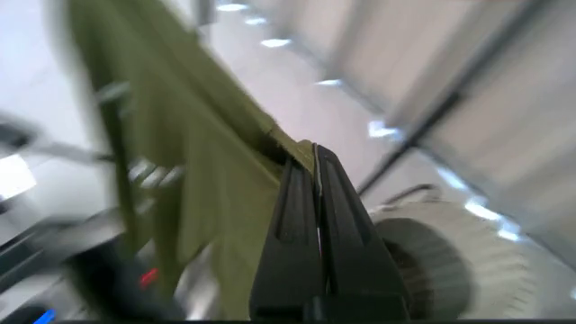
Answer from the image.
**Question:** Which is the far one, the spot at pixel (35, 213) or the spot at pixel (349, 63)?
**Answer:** the spot at pixel (349, 63)

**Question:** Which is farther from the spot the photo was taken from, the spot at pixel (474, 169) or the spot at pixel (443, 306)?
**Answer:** the spot at pixel (474, 169)

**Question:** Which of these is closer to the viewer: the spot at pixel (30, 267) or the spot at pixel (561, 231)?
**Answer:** the spot at pixel (30, 267)

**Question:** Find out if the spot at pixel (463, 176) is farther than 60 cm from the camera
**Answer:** yes

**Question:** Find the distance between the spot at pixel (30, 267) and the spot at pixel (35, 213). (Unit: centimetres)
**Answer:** 59 cm

